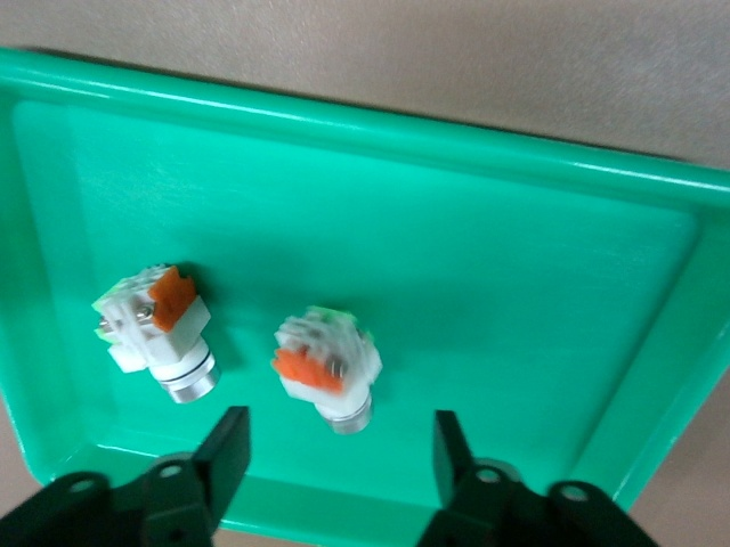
[request] Depth of the spot at (46, 344) from the viewer? Roughly is fine.
[reply] 235 millimetres.
[request] Depth of the green tray at (491, 252) from the viewer? Roughly is fine.
[reply] 197 millimetres.
[request] Depth of the spot at (169, 227) from the viewer? Roughly is fine.
[reply] 204 millimetres.
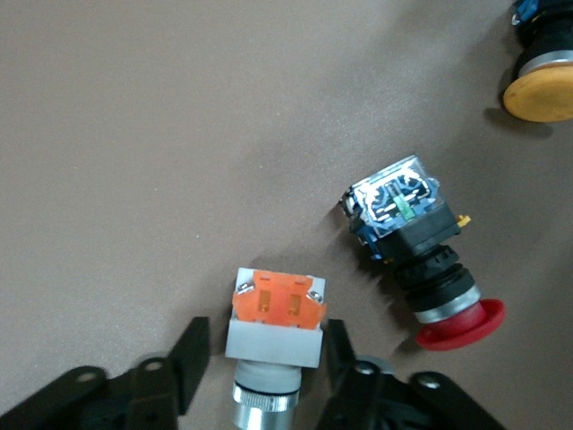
[request] Depth of the white-bodied button at (273, 327) from the viewer? Roughly is fine.
[reply] 132 millimetres.
[request] Depth of the red-capped dark button at (421, 260) from the viewer? Roughly is fine.
[reply] 143 millimetres.
[request] Depth of the spot at (282, 348) from the viewer? Roughly is fine.
[reply] 131 millimetres.
